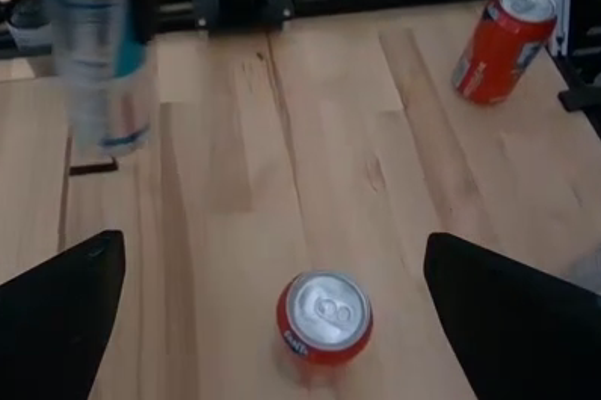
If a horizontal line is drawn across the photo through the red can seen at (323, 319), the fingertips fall above it.
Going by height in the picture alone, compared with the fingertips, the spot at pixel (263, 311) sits lower.
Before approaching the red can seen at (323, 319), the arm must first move 47 millimeters right and 144 millimeters down.
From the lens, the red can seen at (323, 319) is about 319 millimeters away.
